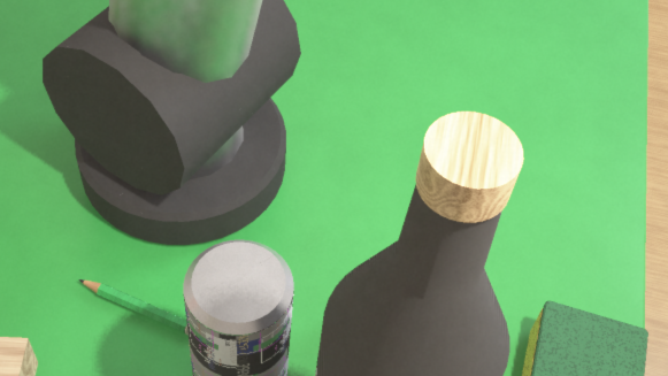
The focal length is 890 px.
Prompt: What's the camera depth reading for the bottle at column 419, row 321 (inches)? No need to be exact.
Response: 12

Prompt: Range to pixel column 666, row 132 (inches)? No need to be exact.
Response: 60

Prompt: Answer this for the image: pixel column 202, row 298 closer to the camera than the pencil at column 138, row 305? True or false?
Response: True.

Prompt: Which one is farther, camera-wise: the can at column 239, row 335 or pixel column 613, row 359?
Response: pixel column 613, row 359

